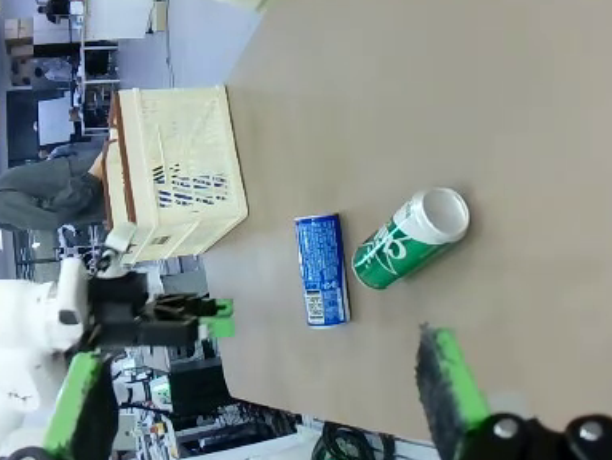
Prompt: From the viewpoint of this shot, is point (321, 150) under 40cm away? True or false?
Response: False.

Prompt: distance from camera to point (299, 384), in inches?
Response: About 34in.

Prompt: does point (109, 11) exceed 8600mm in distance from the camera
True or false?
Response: False.

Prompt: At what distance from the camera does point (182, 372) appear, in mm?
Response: About 2972mm.

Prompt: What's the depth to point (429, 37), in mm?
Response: About 485mm.

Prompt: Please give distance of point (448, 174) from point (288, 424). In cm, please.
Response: About 298cm.

